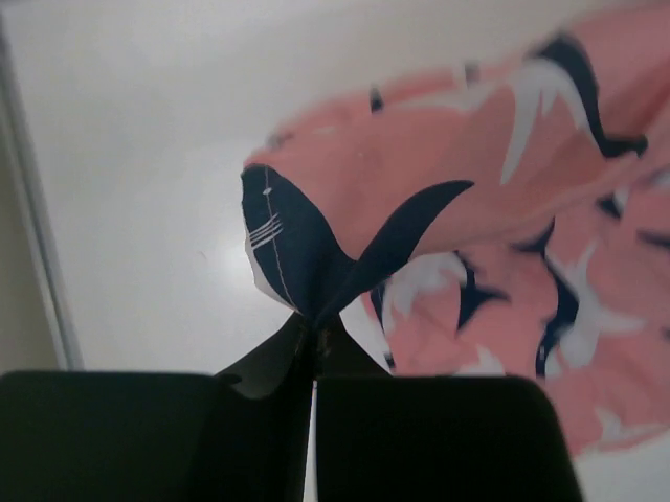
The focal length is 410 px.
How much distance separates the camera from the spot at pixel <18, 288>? 41.8 cm.
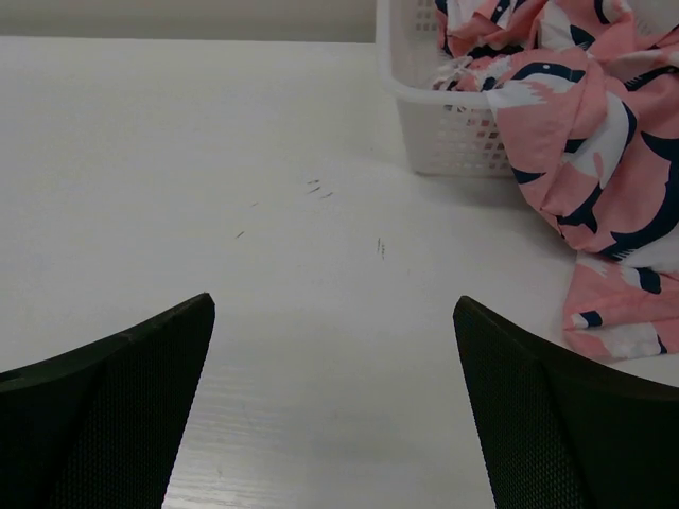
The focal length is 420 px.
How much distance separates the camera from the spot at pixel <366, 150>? 40.1 cm.
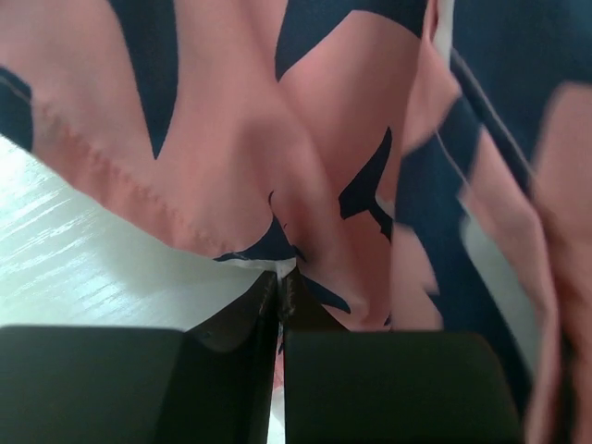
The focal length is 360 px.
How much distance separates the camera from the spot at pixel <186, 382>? 3.5 cm.
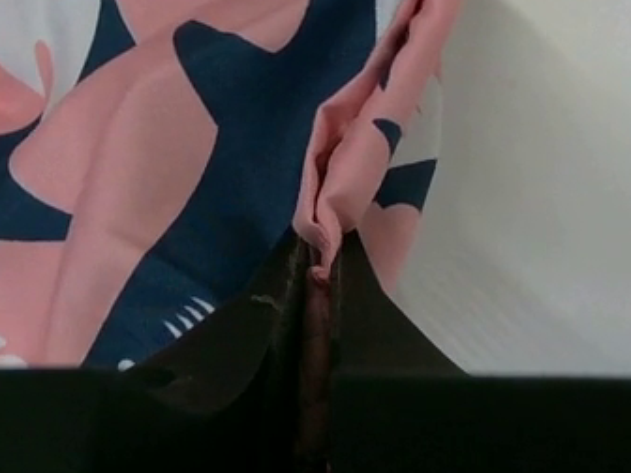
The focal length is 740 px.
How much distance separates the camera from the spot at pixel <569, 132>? 23.5 cm.
